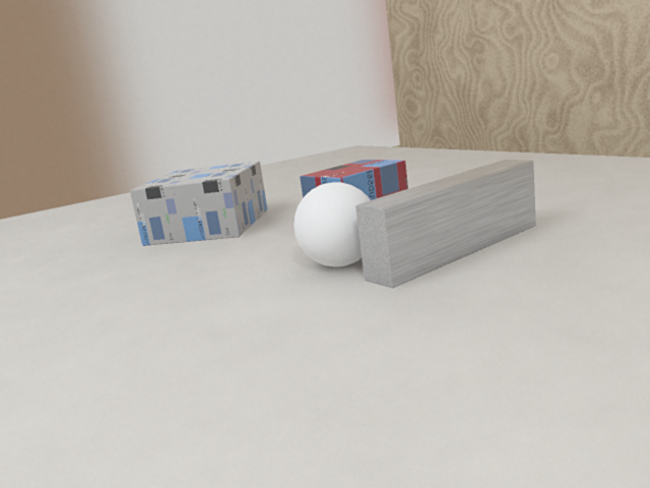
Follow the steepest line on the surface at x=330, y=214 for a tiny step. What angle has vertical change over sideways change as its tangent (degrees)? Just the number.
62
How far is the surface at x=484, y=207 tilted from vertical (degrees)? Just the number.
0
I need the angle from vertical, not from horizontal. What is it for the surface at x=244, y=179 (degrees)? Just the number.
0
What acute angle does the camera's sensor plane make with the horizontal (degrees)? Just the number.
75
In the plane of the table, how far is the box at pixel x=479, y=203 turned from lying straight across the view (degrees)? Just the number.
38
